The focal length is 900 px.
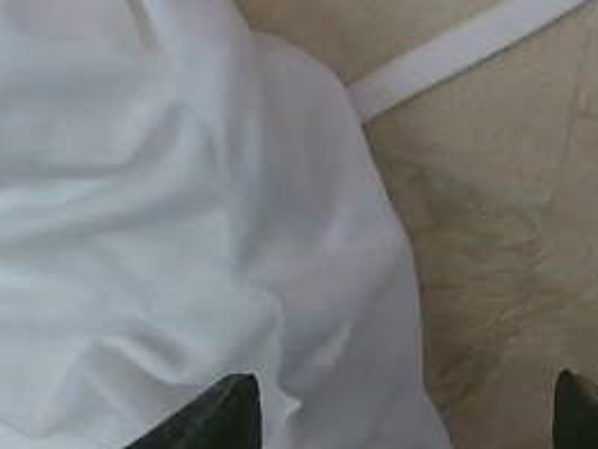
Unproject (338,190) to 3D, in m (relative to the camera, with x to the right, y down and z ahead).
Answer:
(0.008, -0.006, 0.165)

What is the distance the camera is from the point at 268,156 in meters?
0.15

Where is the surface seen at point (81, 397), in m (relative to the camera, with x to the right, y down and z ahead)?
(-0.045, 0.036, 0.190)

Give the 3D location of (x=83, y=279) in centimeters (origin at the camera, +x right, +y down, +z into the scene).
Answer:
(-4.3, 1.1, 18.8)

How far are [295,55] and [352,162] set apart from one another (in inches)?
0.85

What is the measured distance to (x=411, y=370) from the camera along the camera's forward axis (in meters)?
0.17

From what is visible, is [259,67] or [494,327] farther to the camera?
[494,327]

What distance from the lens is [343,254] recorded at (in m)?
0.16

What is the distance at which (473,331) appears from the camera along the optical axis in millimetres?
183

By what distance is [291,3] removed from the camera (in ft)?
0.59

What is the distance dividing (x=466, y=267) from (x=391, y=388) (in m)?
0.03

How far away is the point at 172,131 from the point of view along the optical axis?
155 mm

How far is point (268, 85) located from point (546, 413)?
88mm

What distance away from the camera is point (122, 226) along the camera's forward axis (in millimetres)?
171

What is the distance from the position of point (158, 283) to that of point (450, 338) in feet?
0.20

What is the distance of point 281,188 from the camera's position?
0.514 ft

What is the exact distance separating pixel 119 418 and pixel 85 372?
0.01 m

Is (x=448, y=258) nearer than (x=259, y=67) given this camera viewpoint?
No

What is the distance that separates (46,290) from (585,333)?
0.11 metres

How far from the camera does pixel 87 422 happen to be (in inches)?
7.63
